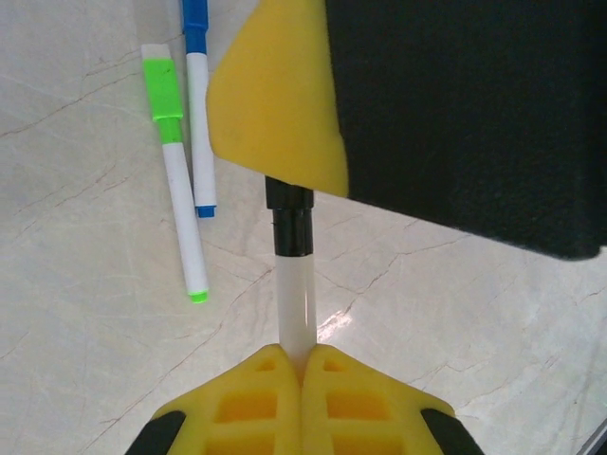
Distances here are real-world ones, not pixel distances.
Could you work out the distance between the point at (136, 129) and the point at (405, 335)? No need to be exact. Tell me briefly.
About 0.19 m.
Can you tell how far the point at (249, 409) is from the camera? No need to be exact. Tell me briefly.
That's 0.07 m.
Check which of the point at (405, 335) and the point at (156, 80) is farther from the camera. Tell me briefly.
It would be the point at (405, 335).
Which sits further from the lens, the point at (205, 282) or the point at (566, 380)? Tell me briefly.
The point at (566, 380) is deeper.
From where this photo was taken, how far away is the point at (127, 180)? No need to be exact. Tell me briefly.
I'd estimate 0.16 m.
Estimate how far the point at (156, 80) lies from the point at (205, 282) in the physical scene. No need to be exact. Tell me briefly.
About 0.09 m, straight-line.
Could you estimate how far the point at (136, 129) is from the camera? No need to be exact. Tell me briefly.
Approximately 0.16 m.
